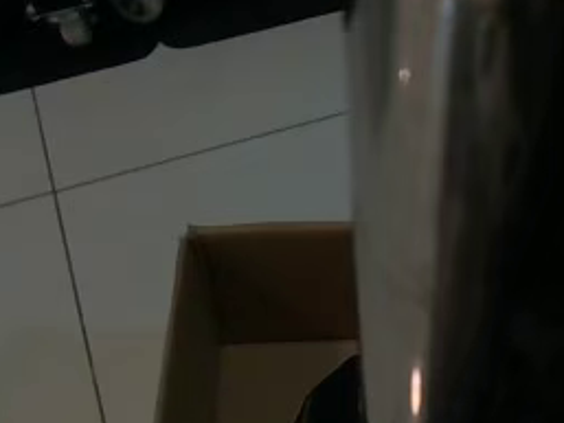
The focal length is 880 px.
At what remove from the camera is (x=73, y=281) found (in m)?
0.854

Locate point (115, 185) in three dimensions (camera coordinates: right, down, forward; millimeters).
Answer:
(-170, -27, 931)

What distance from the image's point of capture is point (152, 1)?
1068mm

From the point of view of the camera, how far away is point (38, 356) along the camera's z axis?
80.2 cm

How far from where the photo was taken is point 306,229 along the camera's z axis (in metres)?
0.641

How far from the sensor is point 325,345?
2.464 feet

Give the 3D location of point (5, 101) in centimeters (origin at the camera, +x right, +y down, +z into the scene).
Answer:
(-30.8, -12.2, 102.7)

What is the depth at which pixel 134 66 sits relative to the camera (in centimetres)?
104.9

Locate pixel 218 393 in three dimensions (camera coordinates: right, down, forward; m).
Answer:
(-0.052, 0.154, 0.737)

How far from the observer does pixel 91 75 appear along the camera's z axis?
1.047 m

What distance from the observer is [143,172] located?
939mm

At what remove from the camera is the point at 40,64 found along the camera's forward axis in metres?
1.054
